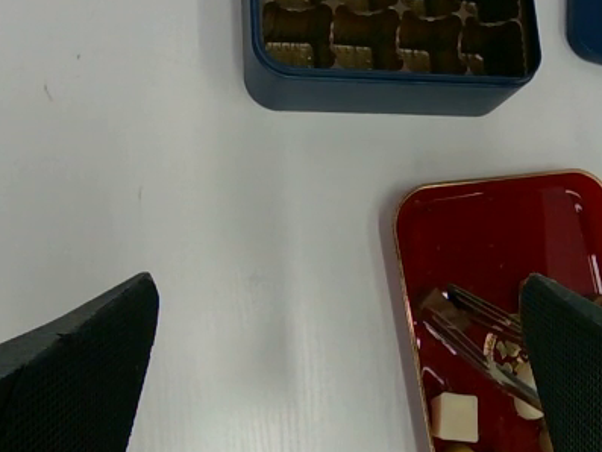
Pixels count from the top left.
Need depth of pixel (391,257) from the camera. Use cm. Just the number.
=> 38.2
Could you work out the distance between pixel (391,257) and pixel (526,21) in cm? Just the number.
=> 17.8
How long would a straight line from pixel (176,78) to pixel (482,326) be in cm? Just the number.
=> 25.2
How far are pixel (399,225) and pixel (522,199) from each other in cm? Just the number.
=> 9.7
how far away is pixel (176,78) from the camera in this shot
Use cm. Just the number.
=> 38.0
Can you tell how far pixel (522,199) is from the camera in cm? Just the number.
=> 40.4
